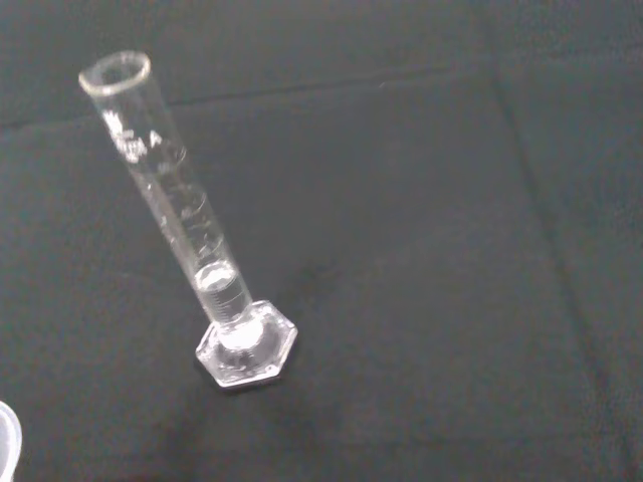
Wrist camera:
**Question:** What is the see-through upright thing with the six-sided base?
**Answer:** A graduated cylinder

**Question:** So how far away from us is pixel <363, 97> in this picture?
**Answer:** 54 centimeters

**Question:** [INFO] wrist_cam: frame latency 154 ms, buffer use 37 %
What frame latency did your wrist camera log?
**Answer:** The logged frame latency was 154 ms.

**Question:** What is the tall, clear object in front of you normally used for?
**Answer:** It is normally used for measuring the volume of liquids.

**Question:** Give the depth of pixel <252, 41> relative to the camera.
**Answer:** 64 centimeters

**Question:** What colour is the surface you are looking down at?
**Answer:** The surface is dark grey, close to black.

